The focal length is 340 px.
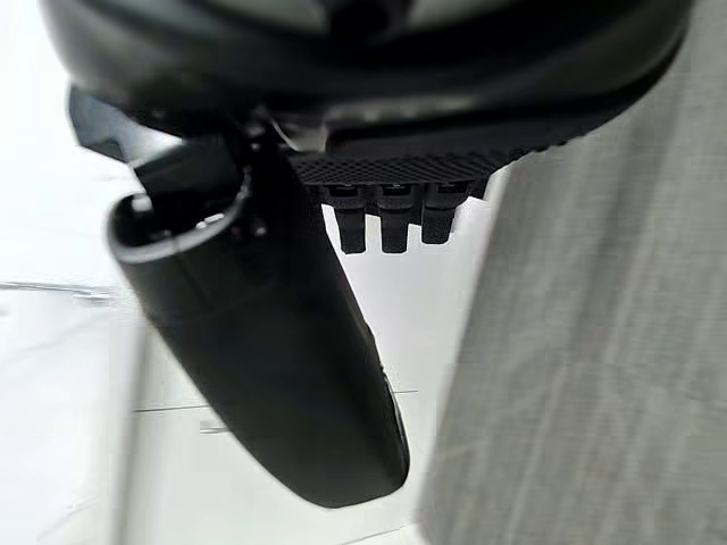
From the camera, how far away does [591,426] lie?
638 mm

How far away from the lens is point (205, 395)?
61 mm

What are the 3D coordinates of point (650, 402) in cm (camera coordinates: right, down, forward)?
(46.9, 20.3, 56.2)

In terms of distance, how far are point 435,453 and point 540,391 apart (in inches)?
15.14

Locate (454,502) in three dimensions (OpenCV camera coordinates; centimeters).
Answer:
(23.1, 59.2, 91.1)

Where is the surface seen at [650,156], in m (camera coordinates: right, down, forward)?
(0.500, -0.220, 0.598)

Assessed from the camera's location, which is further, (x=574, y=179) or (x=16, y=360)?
(x=16, y=360)

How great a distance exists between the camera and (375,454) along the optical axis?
2.88 inches

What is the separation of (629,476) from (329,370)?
0.756 m

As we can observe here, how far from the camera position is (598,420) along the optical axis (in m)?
0.629

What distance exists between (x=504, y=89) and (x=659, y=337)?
27.56 inches

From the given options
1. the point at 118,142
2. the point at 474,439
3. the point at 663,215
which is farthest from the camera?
the point at 474,439

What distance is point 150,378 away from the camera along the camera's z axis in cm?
56.7

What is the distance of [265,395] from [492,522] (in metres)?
0.978

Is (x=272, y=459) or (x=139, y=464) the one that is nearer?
(x=272, y=459)

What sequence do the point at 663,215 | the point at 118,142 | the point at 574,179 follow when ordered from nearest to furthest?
the point at 118,142, the point at 663,215, the point at 574,179

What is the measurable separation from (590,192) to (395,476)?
775mm

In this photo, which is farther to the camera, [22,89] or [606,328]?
[22,89]

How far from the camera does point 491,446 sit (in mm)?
828

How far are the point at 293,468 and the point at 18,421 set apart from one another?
1.376 m

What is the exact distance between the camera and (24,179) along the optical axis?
852 mm

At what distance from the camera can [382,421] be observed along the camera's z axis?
0.243 feet

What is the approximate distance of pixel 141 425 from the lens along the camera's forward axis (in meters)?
0.572
